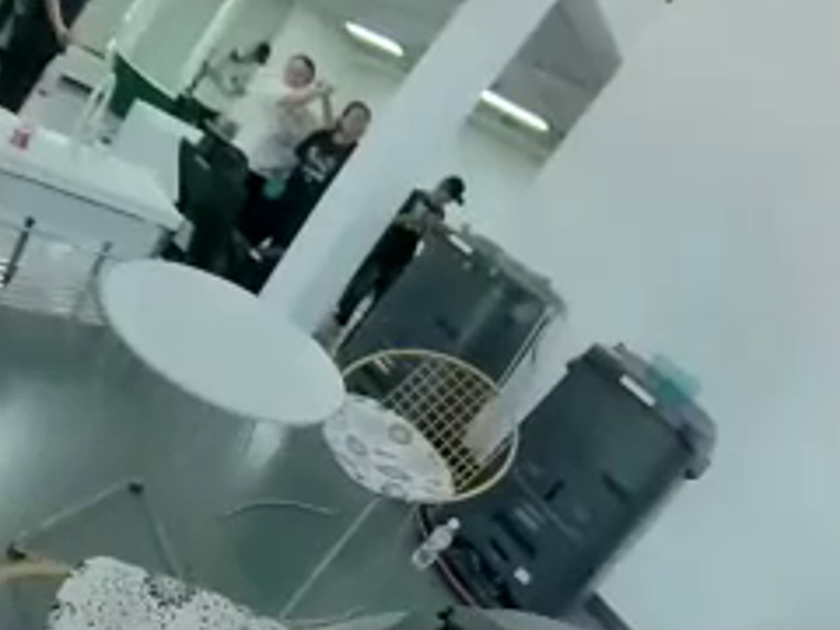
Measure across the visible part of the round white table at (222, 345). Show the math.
Physical span ≈ 50.0 cm
Edges: (98, 283), (342, 405)
Span in pixels = √((342 - 98)² + (405 - 283)²) = 273 px
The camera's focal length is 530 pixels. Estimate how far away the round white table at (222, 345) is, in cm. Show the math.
Depth = focal length × physical span / span in pixels = 530 × 50.0 / 273 = 97.1 cm
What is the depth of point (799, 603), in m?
2.126
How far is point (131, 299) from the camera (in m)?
0.834
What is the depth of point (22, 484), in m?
1.108
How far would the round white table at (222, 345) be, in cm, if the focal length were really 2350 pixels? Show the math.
Depth = focal length × physical span / span in pixels = 2350 × 50.0 / 273 = 430.4 cm
